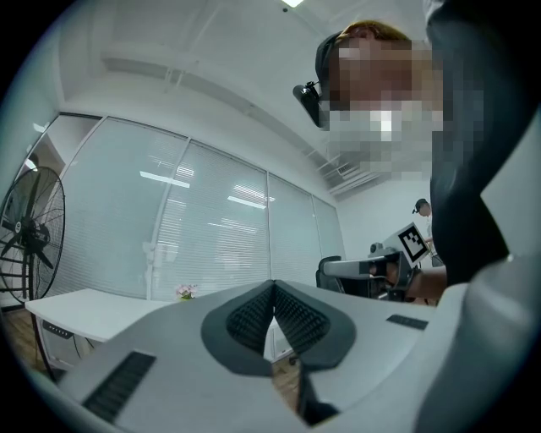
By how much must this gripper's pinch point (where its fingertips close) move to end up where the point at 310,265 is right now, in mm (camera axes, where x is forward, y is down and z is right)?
(1543, 604, 534)

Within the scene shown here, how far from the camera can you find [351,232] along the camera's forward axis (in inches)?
98.60

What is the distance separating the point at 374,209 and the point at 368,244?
0.767 meters

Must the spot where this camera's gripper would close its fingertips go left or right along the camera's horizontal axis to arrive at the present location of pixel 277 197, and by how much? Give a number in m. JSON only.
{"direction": "right", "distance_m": 0.077}

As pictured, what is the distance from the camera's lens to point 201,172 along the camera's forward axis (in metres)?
1.122

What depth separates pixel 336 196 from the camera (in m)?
2.982

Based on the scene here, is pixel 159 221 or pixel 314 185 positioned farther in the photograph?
pixel 314 185

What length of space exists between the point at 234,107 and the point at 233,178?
1438 mm

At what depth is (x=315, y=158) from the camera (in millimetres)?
2738

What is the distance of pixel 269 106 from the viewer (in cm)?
157.3

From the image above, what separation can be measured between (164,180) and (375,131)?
11.055 feet

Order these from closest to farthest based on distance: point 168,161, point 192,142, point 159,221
point 159,221
point 168,161
point 192,142

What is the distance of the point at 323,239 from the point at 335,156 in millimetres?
1830

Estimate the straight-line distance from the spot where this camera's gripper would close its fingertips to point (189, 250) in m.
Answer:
1.024

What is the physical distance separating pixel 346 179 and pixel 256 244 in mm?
2417

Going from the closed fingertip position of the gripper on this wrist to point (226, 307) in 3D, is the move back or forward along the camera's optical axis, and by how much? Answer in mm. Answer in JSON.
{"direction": "back", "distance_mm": 42}

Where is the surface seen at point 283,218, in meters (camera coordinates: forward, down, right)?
(1.603, 0.014, 0.156)

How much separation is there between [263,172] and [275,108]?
1.100m

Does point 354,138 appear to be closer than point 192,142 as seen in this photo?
No

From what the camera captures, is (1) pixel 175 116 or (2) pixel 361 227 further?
(2) pixel 361 227

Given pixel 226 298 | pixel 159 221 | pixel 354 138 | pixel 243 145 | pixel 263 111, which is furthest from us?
pixel 354 138

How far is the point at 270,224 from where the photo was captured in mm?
1446

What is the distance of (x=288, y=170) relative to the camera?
2.031m

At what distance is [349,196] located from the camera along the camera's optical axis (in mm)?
2748

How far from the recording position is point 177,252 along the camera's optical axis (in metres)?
0.815

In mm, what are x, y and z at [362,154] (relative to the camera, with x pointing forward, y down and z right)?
(1986, -1210, 1737)

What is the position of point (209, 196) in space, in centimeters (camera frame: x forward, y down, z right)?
(111.0, -19.5, -57.8)
